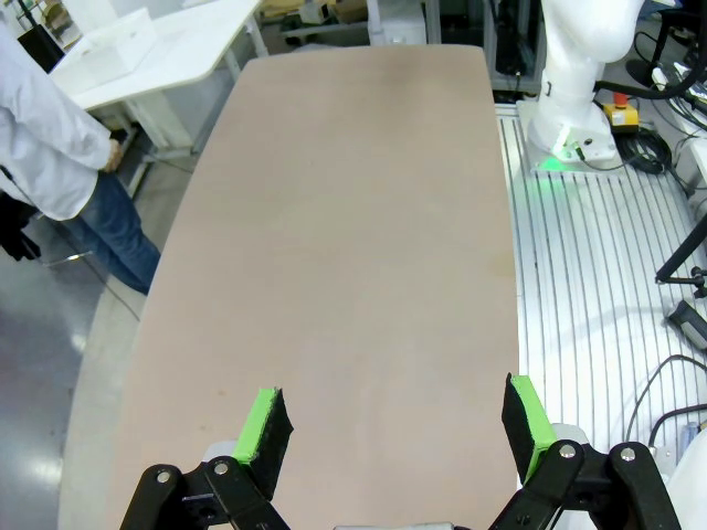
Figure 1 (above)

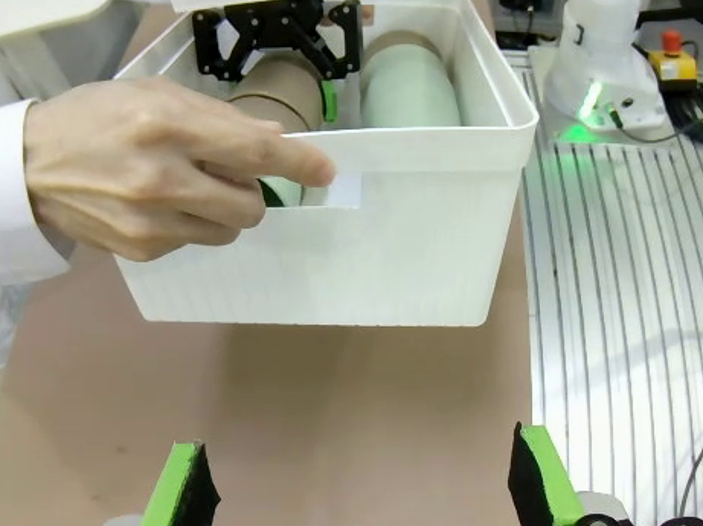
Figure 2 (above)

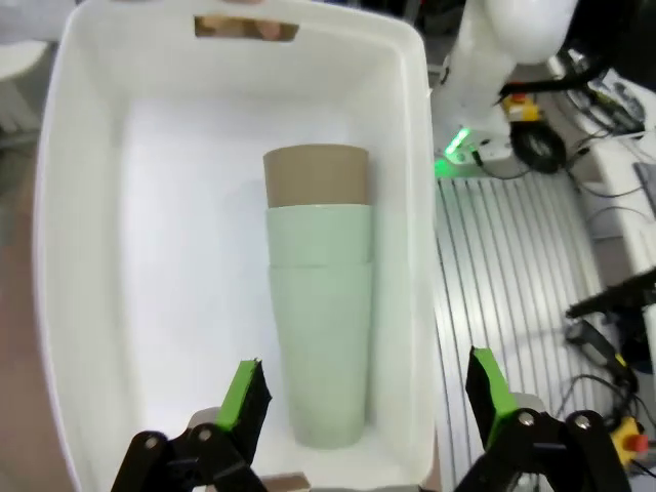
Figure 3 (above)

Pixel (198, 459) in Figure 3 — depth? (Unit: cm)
Around 8 centimetres.
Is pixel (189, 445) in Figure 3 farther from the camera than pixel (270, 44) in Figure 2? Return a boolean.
False
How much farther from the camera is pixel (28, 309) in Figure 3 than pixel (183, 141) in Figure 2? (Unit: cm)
16 centimetres.
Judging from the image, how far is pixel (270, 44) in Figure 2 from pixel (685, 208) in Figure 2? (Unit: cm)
Around 70 centimetres.
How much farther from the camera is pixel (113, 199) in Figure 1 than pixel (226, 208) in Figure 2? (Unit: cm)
83 centimetres.
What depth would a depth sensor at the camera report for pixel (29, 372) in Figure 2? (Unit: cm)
Around 56 centimetres.
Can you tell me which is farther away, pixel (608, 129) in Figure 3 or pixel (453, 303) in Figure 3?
Pixel (608, 129) in Figure 3.
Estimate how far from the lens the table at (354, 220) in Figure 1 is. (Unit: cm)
Around 64 centimetres.
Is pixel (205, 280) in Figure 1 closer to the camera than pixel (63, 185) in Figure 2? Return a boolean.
False
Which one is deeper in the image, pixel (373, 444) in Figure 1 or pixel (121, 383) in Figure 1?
Pixel (121, 383) in Figure 1.
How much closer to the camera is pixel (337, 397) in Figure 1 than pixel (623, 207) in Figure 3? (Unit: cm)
10 centimetres.
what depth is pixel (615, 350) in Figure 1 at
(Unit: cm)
Around 60 centimetres.
